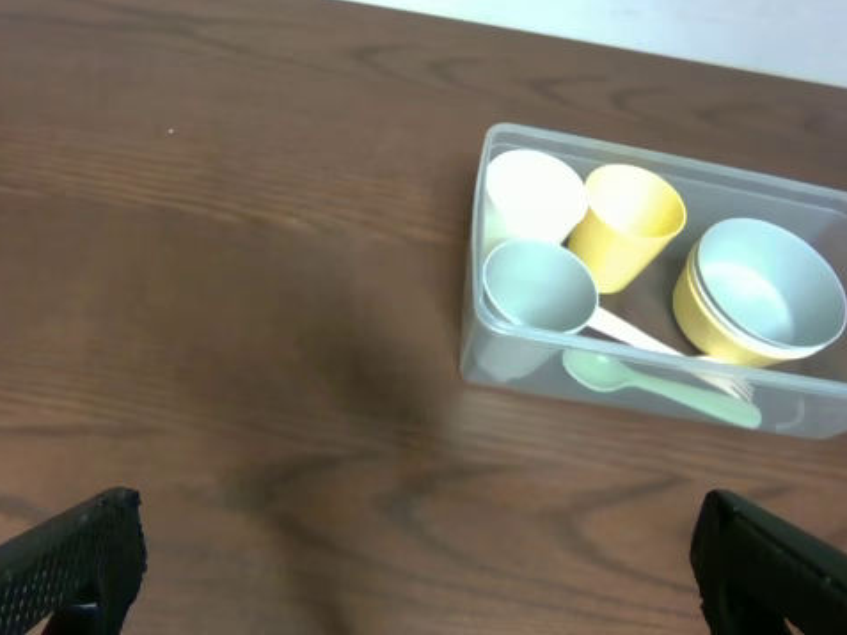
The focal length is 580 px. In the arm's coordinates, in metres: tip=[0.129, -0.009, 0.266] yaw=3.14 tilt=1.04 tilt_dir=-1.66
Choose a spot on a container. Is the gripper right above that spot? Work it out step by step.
Container: at (815, 380)
Going straight down, the gripper lands: below the picture
Offset right in the picture ≈ 0.281 m
Offset up in the picture ≈ 0.136 m
Picture right, in the arm's axes = (cos(yaw), sin(yaw)) = (cos(3.14), sin(3.14)) = (-1.000, 0.002)
Picture up, in the arm's axes = (-sin(yaw), cos(yaw)) = (-0.002, -1.000)
Move = offset right × picture right + offset up × picture up = 0.281 × (-1.000, 0.002) + 0.136 × (-0.002, -1.000) = (-0.281, -0.135) m
Goal = tip + move = (0.129, -0.009) + (-0.281, -0.135) = (-0.152, -0.144) m
Length of the move = √((-0.281)² + (-0.135)²) = 0.312 m
Lined up (within 0.02 m)? 0.312 ≥ 0.02, so no
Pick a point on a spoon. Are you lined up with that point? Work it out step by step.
Spoon: at (593, 369)
Going straight down, the gripper lands: below the picture
Offset right in the picture ≈ 0.154 m
Offset up in the picture ≈ 0.152 m
Picture right, in the arm's axes = (cos(yaw), sin(yaw)) = (cos(3.14), sin(3.14)) = (-1.000, 0.002)
Picture up, in the arm's axes = (-sin(yaw), cos(yaw)) = (-0.002, -1.000)
Move = offset right × picture right + offset up × picture up = 0.154 × (-1.000, 0.002) + 0.152 × (-0.002, -1.000) = (-0.154, -0.152) m
Goal = tip + move = (0.129, -0.009) + (-0.154, -0.152) = (-0.025, -0.161) m
Length of the move = √((-0.154)² + (-0.152)²) = 0.216 m
Lined up (within 0.02 m)? 0.216 ≥ 0.02, so no
